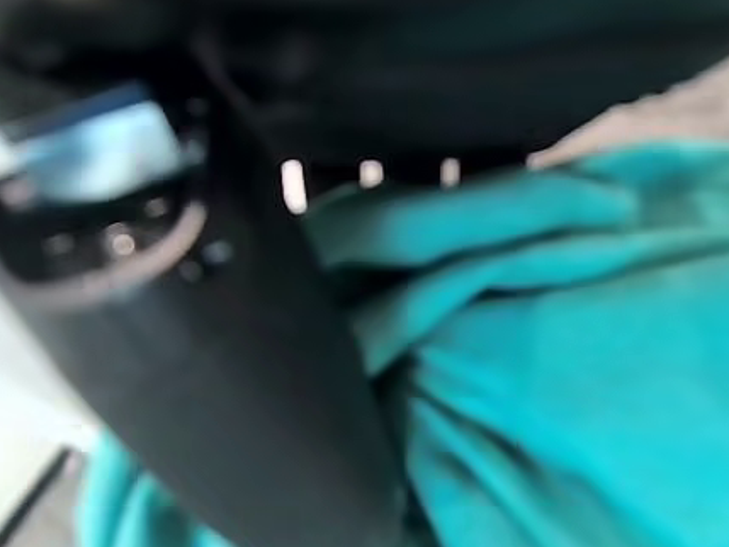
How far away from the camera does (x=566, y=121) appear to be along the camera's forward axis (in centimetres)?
7.3

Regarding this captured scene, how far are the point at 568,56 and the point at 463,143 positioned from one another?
0.02m

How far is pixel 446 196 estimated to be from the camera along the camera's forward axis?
91 millimetres

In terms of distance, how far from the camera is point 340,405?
6.1cm

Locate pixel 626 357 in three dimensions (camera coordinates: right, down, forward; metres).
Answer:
(0.044, 0.014, 0.082)

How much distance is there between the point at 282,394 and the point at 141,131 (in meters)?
0.03

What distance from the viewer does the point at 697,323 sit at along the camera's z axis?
8.1 centimetres

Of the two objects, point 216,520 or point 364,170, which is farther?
point 364,170

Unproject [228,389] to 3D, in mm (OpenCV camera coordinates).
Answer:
(-13, 11, 52)

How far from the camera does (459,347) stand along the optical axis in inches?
3.43

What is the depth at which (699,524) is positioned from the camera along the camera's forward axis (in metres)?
0.08

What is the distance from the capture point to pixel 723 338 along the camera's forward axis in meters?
0.08

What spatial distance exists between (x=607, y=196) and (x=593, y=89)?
33 millimetres

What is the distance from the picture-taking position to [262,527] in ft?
0.21

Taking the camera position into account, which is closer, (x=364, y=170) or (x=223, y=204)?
(x=223, y=204)

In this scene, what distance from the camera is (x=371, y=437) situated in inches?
2.71

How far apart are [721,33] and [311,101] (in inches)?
1.90

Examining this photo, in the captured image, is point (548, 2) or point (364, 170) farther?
point (364, 170)

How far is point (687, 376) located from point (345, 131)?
0.220 ft

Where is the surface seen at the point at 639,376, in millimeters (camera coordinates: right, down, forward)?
(46, 17, 82)

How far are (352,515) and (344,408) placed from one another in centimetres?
1.7
